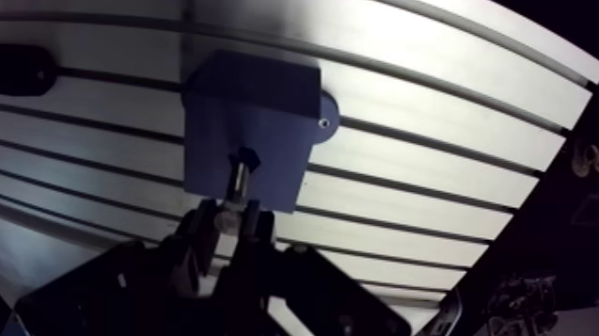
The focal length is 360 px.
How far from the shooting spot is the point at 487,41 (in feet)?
0.721

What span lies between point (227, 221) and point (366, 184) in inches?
6.76

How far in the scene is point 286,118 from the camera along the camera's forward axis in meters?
0.193

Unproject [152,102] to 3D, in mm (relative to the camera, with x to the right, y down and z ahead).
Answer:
(-117, -53, 269)

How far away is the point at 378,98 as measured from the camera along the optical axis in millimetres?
257

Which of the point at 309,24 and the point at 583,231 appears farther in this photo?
the point at 583,231

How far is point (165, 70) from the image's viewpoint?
251 mm

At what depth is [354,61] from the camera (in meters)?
0.247

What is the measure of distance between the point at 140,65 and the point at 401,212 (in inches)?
10.25

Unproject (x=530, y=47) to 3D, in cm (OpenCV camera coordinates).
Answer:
(17.2, -9.1, 21.7)

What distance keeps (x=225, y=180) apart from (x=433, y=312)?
35.0cm

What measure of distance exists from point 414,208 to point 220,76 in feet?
0.703

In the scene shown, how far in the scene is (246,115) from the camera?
0.634ft

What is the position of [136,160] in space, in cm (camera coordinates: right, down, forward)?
(-14.9, -0.8, 30.8)

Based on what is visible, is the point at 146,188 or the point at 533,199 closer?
the point at 146,188

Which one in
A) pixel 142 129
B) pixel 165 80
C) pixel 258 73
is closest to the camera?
pixel 258 73

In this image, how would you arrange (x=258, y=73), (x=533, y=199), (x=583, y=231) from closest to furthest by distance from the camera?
1. (x=258, y=73)
2. (x=533, y=199)
3. (x=583, y=231)

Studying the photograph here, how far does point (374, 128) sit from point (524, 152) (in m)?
0.141

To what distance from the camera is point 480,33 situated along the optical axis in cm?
22.2

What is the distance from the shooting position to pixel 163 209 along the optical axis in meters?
0.346

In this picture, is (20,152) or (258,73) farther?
(20,152)

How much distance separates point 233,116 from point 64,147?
0.742ft

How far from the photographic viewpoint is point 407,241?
35.4 cm
